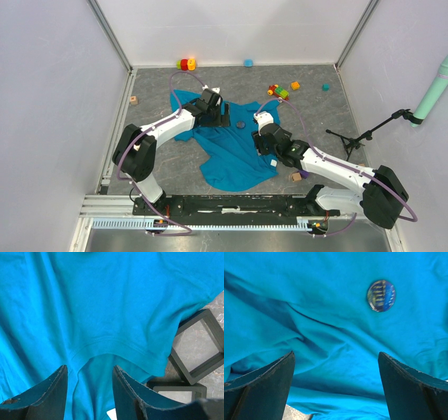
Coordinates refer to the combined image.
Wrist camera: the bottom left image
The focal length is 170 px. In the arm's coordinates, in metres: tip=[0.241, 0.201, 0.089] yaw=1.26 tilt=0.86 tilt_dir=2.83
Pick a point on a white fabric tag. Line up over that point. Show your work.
White fabric tag: pixel (111, 415)
Where the gripper would land: (90, 360)
Gap right in the image ≈ 0.027 m
Gap up in the image ≈ -0.075 m
Image right, in the arm's axes = (cos(yaw), sin(yaw)) = (cos(1.26), sin(1.26)) = (0.306, 0.952)
Image up, in the arm's axes = (-sin(yaw), cos(yaw)) = (-0.952, 0.306)
Move = gap right · image right + gap up · image up = 0.027 · (0.306, 0.952) + (-0.075) · (-0.952, 0.306) = (0.080, 0.003) m
New position = tip + move = (0.241, 0.201) + (0.080, 0.003) = (0.321, 0.204) m
Length of the move = √(0.080² + 0.003²) = 0.080 m
Already lined up (within 0.02 m)? 0.080 ≥ 0.02, so no
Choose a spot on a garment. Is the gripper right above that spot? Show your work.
Garment: pixel (43, 312)
Where the gripper would land: (90, 360)
Gap right in the image ≈ -0.061 m
Gap up in the image ≈ 0.062 m
Image right, in the arm's axes = (cos(yaw), sin(yaw)) = (cos(1.26), sin(1.26)) = (0.306, 0.952)
Image up, in the arm's axes = (-sin(yaw), cos(yaw)) = (-0.952, 0.306)
Move = gap right · image right + gap up · image up = -0.061 · (0.306, 0.952) + 0.062 · (-0.952, 0.306) = (-0.078, -0.039) m
New position = tip + move = (0.241, 0.201) + (-0.078, -0.039) = (0.163, 0.162) m
Length of the move = √((-0.078)² + (-0.039)²) = 0.087 m
Lined up (within 0.02 m)? 0.087 ≥ 0.02, so no
